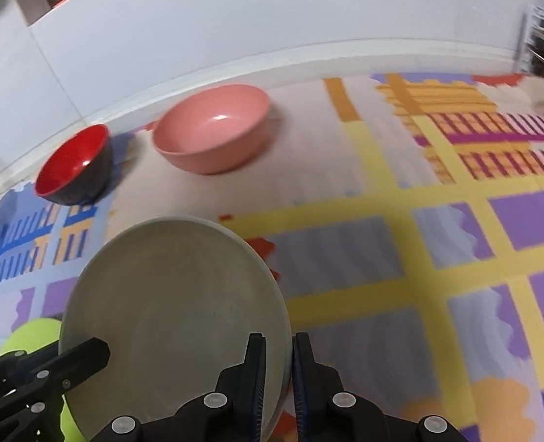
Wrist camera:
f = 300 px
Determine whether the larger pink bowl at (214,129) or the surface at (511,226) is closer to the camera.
the surface at (511,226)

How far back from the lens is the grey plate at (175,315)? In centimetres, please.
16.0 centimetres

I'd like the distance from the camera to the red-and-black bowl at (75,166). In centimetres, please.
34.8 centimetres

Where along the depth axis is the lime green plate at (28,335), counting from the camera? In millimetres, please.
213 millimetres

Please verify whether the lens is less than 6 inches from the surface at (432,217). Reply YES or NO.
NO

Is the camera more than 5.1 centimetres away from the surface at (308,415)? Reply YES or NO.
YES

